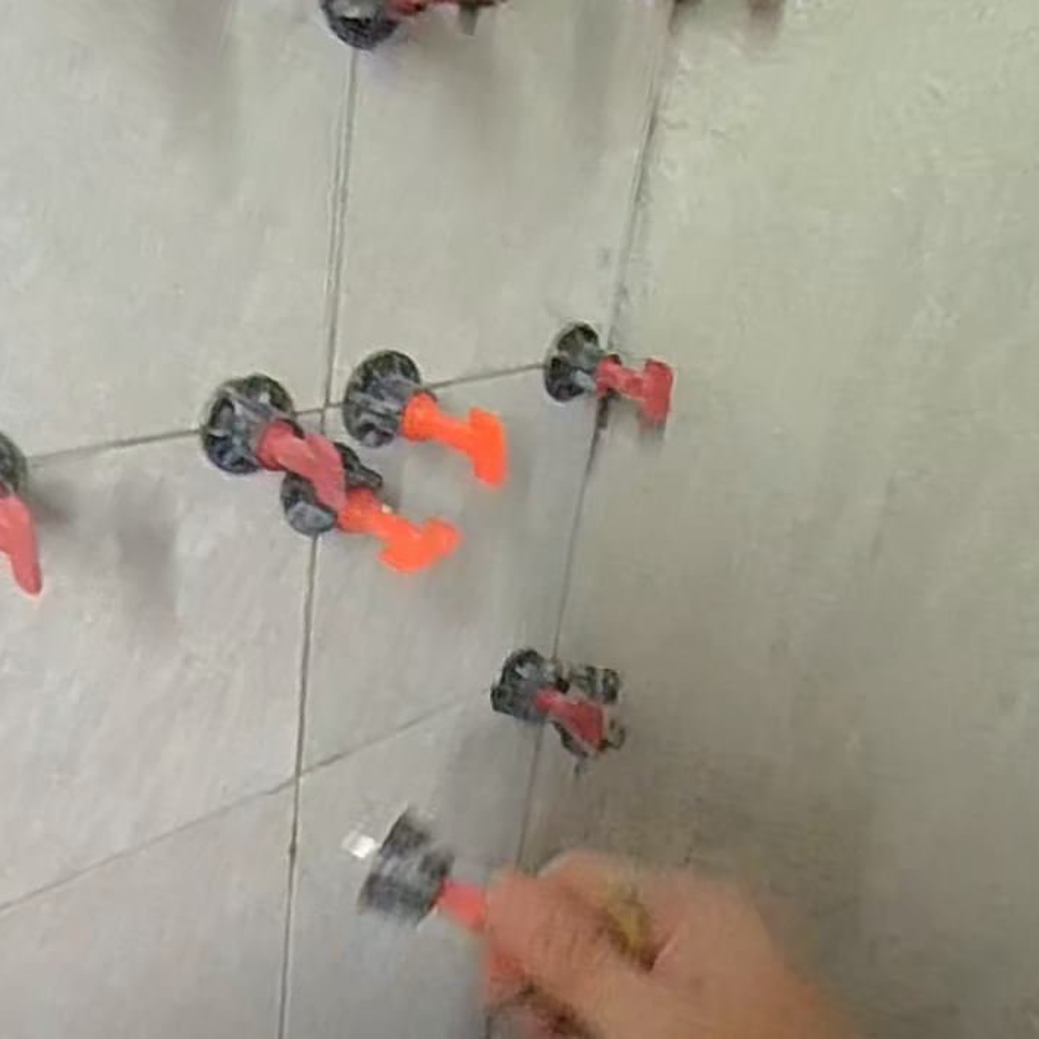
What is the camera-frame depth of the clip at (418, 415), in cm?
34.8
